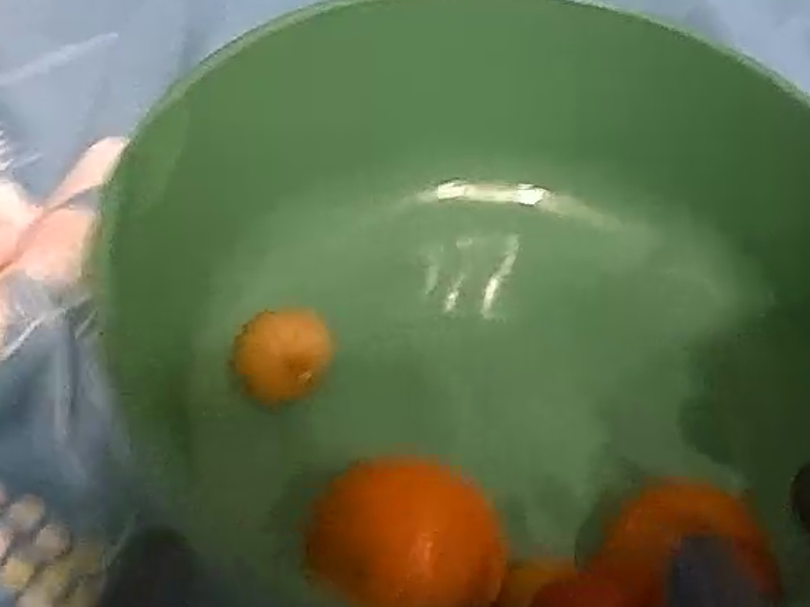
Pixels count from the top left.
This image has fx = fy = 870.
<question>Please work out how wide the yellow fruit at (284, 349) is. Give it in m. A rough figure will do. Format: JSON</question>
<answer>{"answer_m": 0.03}</answer>
